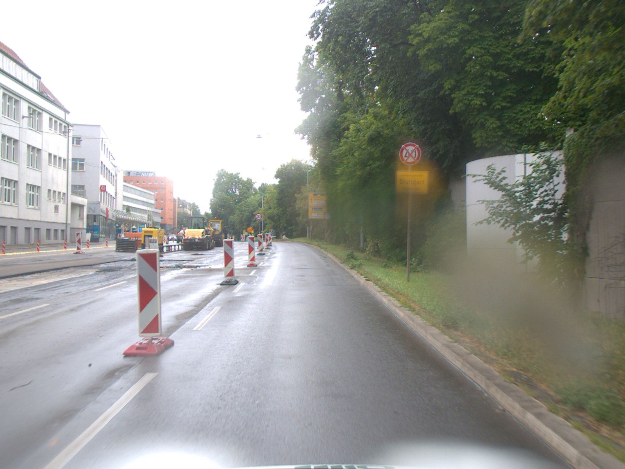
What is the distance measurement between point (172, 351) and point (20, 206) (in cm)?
5925

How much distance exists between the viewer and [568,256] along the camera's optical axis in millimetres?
14040

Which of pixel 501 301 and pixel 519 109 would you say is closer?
pixel 501 301

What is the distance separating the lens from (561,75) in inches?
536

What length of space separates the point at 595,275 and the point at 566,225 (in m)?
1.57

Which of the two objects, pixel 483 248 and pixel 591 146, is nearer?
pixel 591 146

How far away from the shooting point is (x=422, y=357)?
784cm

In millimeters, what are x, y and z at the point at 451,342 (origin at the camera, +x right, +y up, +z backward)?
(1813, -1339, -8239)

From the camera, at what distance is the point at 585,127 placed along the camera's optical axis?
13.5 metres

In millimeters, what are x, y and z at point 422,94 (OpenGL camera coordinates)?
(4204, 5089, -24046)

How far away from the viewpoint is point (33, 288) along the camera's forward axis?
16589 millimetres

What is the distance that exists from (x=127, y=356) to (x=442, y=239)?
18.6 metres

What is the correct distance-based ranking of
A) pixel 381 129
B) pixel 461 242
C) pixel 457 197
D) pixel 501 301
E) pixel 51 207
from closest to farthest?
pixel 501 301 → pixel 461 242 → pixel 457 197 → pixel 381 129 → pixel 51 207

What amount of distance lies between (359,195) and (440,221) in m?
4.87

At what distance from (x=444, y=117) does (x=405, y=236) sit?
622 centimetres

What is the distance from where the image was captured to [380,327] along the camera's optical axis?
1023cm

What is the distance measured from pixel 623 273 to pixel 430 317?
500 centimetres

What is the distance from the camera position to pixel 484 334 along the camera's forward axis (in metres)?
8.16

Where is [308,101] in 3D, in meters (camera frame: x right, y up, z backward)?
(-0.42, 13.59, -67.57)

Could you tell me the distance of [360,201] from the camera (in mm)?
31210

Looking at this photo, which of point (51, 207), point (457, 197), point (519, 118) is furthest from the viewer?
point (51, 207)

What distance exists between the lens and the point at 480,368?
6.71 metres

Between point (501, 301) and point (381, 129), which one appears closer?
point (501, 301)
